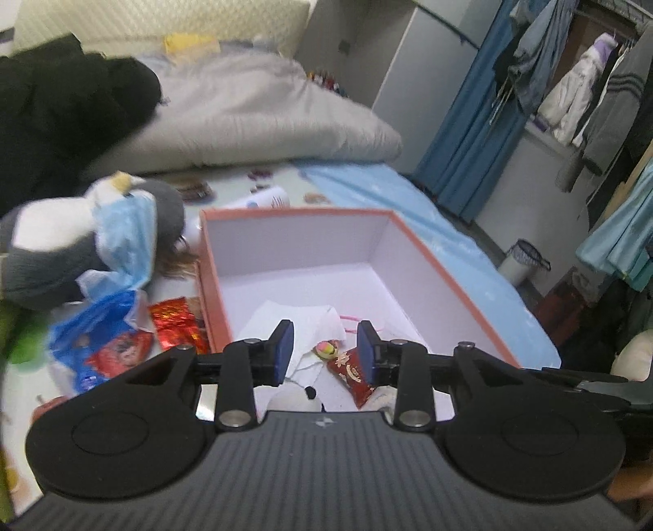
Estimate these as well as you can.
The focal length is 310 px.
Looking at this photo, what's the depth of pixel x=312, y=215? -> 0.427 m or so.
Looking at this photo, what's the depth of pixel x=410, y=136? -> 2.076 m or so.
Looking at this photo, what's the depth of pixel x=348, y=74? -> 1.834 m or so.
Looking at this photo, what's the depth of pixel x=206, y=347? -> 0.334 m or so.
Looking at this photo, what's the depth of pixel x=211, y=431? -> 0.055 m or so.
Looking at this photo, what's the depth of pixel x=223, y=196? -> 0.570 m or so.
